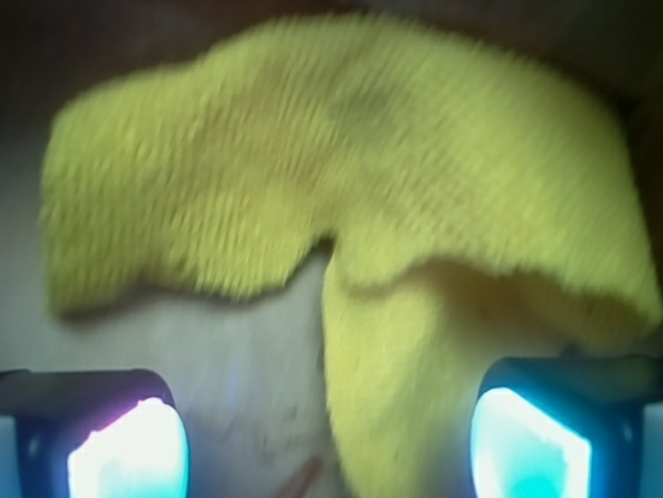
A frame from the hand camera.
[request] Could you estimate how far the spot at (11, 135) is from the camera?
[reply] ~10.3 centimetres.
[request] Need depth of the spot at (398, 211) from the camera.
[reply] ~8.5 centimetres.
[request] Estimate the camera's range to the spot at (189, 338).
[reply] ~9.5 centimetres.
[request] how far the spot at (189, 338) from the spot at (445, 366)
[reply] ~6.1 centimetres.
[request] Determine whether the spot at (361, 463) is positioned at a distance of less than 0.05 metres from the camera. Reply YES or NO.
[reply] NO.
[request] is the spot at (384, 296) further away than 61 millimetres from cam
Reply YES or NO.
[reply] YES.
